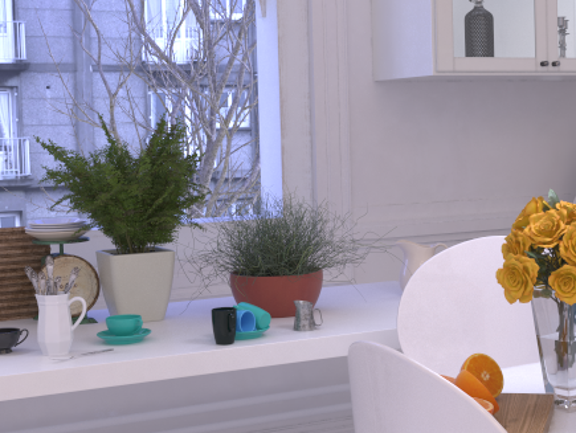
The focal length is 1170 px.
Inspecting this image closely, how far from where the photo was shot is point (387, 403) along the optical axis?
1.33 metres

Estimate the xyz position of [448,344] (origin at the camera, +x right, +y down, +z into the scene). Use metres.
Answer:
(0.35, 0.28, 2.55)

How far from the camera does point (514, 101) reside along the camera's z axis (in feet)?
13.2

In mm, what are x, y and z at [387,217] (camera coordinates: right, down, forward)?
(326, 4, 3841)

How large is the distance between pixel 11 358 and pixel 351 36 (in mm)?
1673

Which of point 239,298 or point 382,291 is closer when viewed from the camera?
point 239,298

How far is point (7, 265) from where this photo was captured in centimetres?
308

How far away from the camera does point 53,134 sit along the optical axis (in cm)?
677

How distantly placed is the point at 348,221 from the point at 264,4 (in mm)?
750

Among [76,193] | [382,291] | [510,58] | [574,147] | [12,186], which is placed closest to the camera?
[76,193]

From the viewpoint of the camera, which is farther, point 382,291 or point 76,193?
point 382,291

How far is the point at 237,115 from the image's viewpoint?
4.90 m

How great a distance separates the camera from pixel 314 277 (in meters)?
2.95

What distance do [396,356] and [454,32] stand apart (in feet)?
7.55

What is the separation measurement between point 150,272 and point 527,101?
66.9 inches

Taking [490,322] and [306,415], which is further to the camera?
[306,415]

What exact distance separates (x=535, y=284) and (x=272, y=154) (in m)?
2.03

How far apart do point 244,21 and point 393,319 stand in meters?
2.25

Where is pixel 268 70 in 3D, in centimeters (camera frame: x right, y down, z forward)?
(-6, -47, 379)

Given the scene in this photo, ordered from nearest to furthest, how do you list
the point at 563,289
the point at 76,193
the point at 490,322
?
the point at 563,289
the point at 490,322
the point at 76,193

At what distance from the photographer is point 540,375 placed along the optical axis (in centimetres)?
212

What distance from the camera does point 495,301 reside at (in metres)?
2.54

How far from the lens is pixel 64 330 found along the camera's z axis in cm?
257
